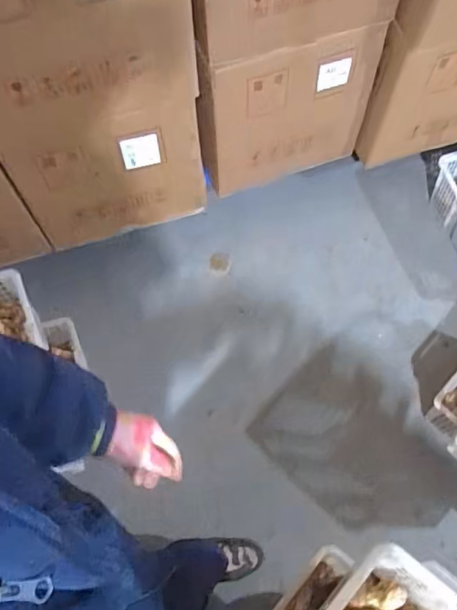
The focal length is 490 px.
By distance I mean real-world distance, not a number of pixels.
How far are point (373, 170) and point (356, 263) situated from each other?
34.0 cm

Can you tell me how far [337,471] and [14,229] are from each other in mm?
995

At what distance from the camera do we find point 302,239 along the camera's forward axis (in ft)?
4.819

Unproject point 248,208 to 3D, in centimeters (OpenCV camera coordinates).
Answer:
(6.5, -26.1, 151.4)

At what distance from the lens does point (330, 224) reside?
1.479m

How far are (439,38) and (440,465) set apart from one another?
38.73 inches

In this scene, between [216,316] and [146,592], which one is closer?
[146,592]

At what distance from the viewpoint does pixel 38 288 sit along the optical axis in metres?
1.306

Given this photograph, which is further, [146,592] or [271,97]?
[271,97]

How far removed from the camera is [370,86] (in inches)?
50.71

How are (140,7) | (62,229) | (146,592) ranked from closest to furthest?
(146,592)
(140,7)
(62,229)

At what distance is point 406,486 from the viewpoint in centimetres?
118.2

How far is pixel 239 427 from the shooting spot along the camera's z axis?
1278 mm

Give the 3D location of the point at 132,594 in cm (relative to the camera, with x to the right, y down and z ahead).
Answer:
(-9.5, 28.4, 44.0)

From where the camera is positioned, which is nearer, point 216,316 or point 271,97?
point 271,97

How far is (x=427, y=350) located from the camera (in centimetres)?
133.1

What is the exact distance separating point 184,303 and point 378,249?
59.9cm

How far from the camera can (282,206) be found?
4.924 feet

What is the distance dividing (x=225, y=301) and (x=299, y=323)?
0.713ft

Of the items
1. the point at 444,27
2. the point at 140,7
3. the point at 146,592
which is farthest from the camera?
the point at 444,27

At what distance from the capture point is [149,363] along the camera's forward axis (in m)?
1.318

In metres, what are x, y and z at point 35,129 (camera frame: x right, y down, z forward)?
(-0.353, -0.307, 1.033)

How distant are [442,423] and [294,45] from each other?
0.932 meters
